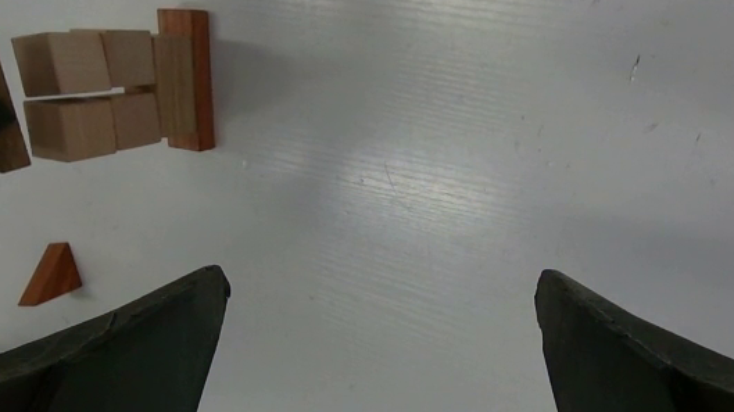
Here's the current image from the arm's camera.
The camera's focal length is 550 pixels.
the tan block @ (71, 131) left/right from fingers: 16 cm left
remaining TCP advance to the tan block @ (71, 131): 13 cm
